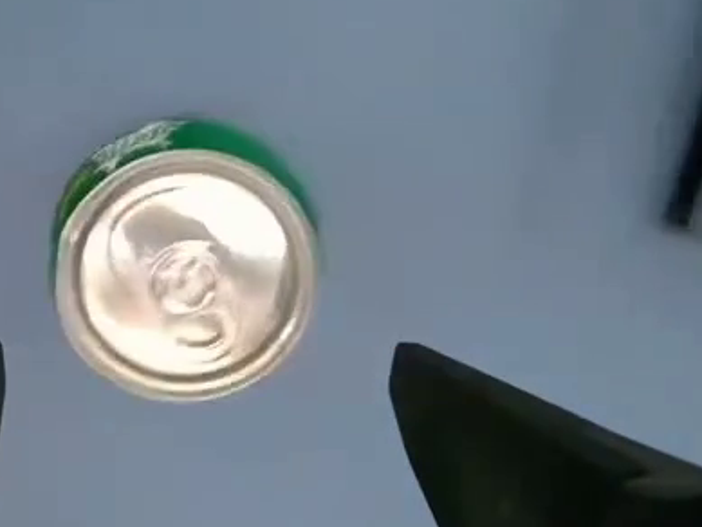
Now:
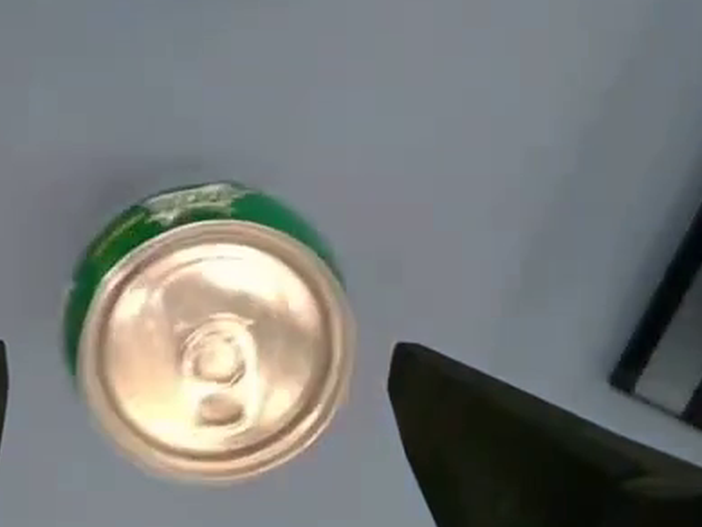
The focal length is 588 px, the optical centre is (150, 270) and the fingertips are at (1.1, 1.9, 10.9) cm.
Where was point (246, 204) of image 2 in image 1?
[183, 134]
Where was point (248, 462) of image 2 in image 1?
[235, 379]
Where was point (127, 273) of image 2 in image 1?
[86, 218]
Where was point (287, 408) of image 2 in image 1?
[263, 322]
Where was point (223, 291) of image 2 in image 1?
[179, 219]
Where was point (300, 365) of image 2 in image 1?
[267, 279]
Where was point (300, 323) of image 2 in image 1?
[261, 238]
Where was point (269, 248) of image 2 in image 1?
[214, 171]
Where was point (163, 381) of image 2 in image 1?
[138, 310]
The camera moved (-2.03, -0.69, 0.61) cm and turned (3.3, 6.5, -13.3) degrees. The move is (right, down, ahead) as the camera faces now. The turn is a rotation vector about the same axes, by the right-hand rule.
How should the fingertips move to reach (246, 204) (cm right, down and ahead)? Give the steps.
Match in image 1: (183, 134)
Lens distortion: small
Without the rotation = (183, 134) rotated by (-3.3, -6.5, 13.3) degrees = (143, 173)
Parallax in x = 143 - 246 = -103 px
Pixels from centre = 143 - 150 = -7 px
Depth = (focal length × move right - pixels from centre × move ahead) / parallax = (588 × (-2.03) - (-7) × 0.61) / (-103) = (-1193.64 - (-4.27)) / (-103) = -1189.37 / (-103) = 11.5 cm
Right of the camera = (x - centre x) × depth / focal length = (246 - 150) × 11.5 / 588 = 1.9 cm
Down from the camera = (y - centre y) × depth / focal length = (204 - 270) × 11.5 / 588 = -1.3 cm
From the fingertips = (right, down, depth) - fingertips = (1.9, -1.3, 11.5) - (1.1, 1.9, 10.9) = (0.8, -3.2, 0.6) cm
Would the fingertips close on that exact spot? no
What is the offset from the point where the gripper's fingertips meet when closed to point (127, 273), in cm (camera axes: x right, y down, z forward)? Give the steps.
Match in image 1: (86, 218)
Lens distortion: small
Without the rotation = (86, 218) rotated by (-3.3, -6.5, 13.3) degrees = (28, 230)
Parallax in x = 28 - 127 = -99 px
Pixels from centre = 28 - 150 = -122 px
Depth = (focal length × move right - pixels from centre × move ahead) / parallax = (588 × (-2.03) - (-122) × 0.61) / (-99) = (-1193.64 - (-74.42)) / (-99) = -1119.22 / (-99) = 11.3 cm
Right of the camera = (x - centre x) × depth / focal length = (127 - 150) × 11.3 / 588 = -0.4 cm
Down from the camera = (y - centre y) × depth / focal length = (273 - 270) × 11.3 / 588 = 0.1 cm
From the fingertips = (right, down, depth) - fingertips = (-0.4, 0.1, 11.3) - (1.1, 1.9, 10.9) = (-1.5, -1.8, 0.4) cm
Would the fingertips close on that exact spot? maybe
